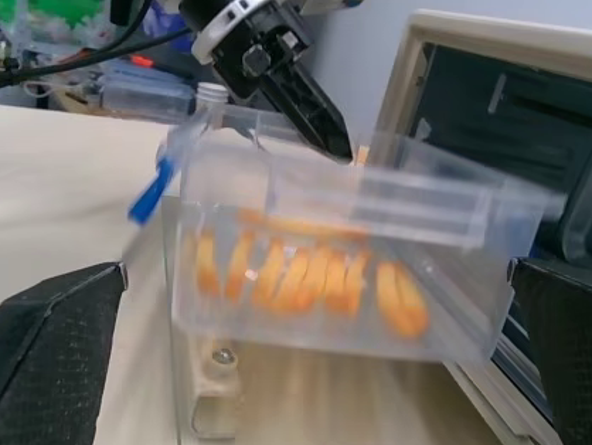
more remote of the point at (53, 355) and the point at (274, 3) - the point at (274, 3)
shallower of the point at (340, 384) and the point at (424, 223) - the point at (424, 223)
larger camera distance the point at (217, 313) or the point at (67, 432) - the point at (217, 313)
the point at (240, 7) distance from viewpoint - 32 centimetres
